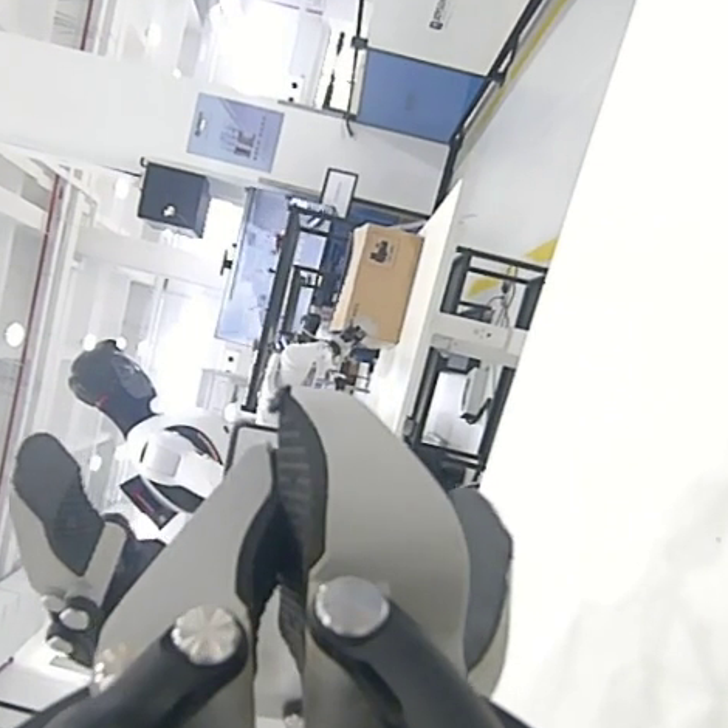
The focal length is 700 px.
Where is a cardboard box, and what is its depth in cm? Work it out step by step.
Pixel: (375, 291)
Endpoints: (365, 334), (391, 227)
Apparent span = sqrt((391 - 365)**2 + (334 - 227)**2) = 110 px
True span ~ 28.3 cm
Depth = focal length * true span / apparent span = 700 * 28.3 / 110 = 180.1 cm
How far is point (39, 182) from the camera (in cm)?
462.2
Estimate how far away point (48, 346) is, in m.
5.036
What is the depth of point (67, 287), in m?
5.021
